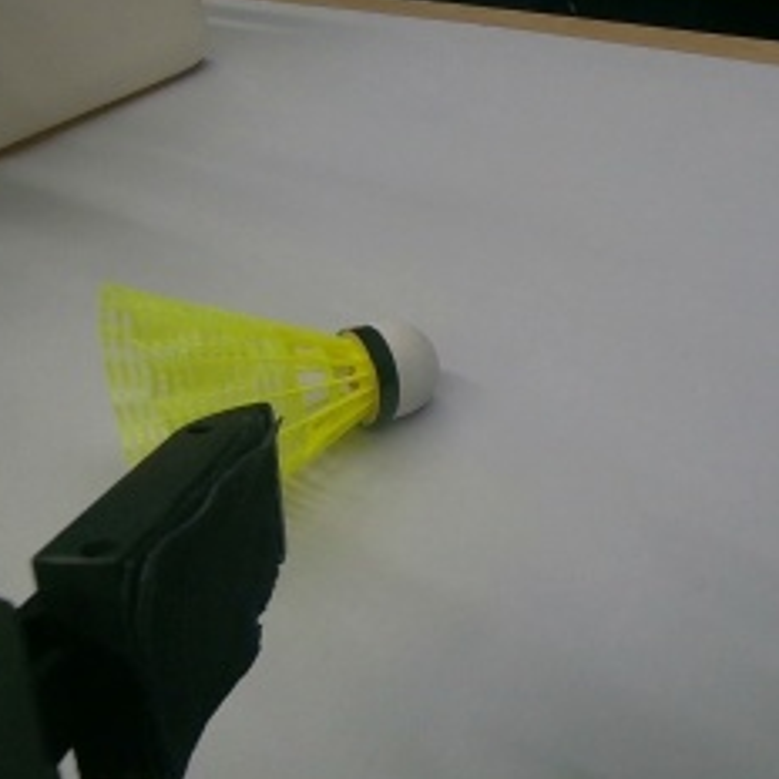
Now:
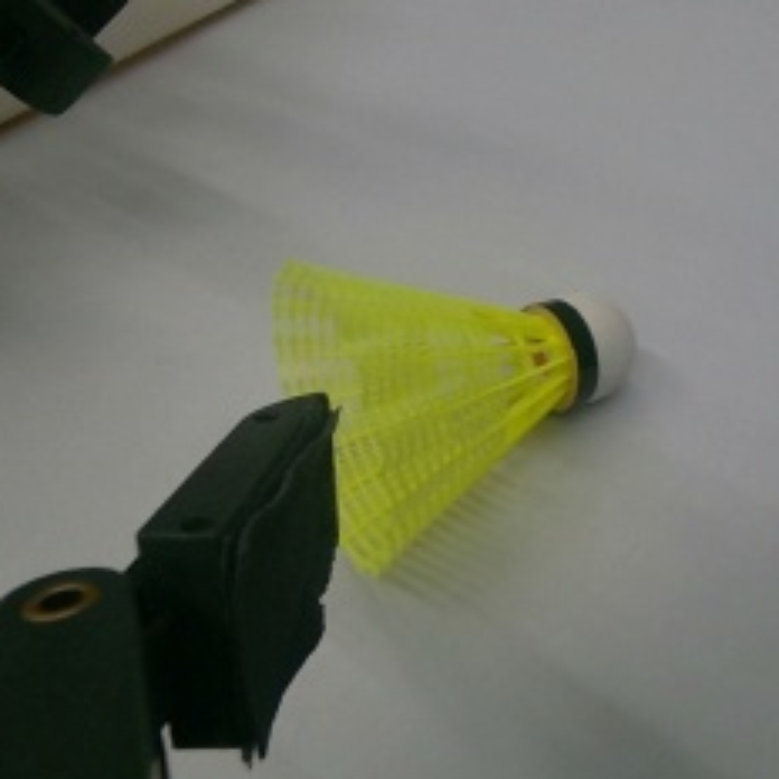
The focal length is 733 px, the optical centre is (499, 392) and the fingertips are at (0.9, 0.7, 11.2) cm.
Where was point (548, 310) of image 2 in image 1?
[356, 334]
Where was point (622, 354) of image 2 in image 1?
[424, 373]
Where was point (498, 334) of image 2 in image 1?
[313, 356]
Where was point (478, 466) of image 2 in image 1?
[293, 475]
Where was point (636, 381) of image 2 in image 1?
[441, 398]
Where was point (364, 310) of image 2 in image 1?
[187, 335]
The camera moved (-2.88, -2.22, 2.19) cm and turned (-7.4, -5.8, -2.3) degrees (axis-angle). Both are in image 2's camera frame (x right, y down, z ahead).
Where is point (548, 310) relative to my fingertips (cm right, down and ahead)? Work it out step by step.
In image 1: (356, 334)
Lens distortion: small
Corrected for the turn = (356, 334) rotated by (7.4, 5.8, 2.3) degrees = (434, 234)
Parallax in x = 434 - 548 = -114 px
Pixels from centre = 434 - 499 = -65 px
Depth = (focal length * move right - pixels from centre * move ahead) / parallax = (733 * (-2.88) - (-65) * 2.19) / (-114) = (-2111.04 - (-142.35)) / (-114) = -1968.69 / (-114) = 17.3 cm
Right of the camera = (x - centre x) * depth / focal length = (548 - 499) * 17.3 / 733 = 1.2 cm
Down from the camera = (y - centre y) * depth / focal length = (310 - 392) * 17.3 / 733 = -1.9 cm
From the fingertips = (right, down, depth) - fingertips = (1.2, -1.9, 17.3) - (0.9, 0.7, 11.2) = (0.3, -2.6, 6.1) cm
Between the fingers? no
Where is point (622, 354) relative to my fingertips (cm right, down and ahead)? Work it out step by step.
In image 1: (424, 373)
Lens distortion: small
Corrected for the turn = (424, 373) rotated by (7.4, 5.8, 2.3) degrees = (501, 276)
Parallax in x = 501 - 622 = -121 px
Pixels from centre = 501 - 499 = 2 px
Depth = (focal length * move right - pixels from centre * move ahead) / parallax = (733 * (-2.88) - 2 * 2.19) / (-121) = (-2111.04 - 4.38) / (-121) = -2115.42 / (-121) = 17.5 cm
Right of the camera = (x - centre x) * depth / focal length = (622 - 499) * 17.5 / 733 = 2.9 cm
Down from the camera = (y - centre y) * depth / focal length = (354 - 392) * 17.5 / 733 = -0.9 cm
From the fingertips = (right, down, depth) - fingertips = (2.9, -0.9, 17.5) - (0.9, 0.7, 11.2) = (2.0, -1.6, 6.3) cm
Between the fingers? no
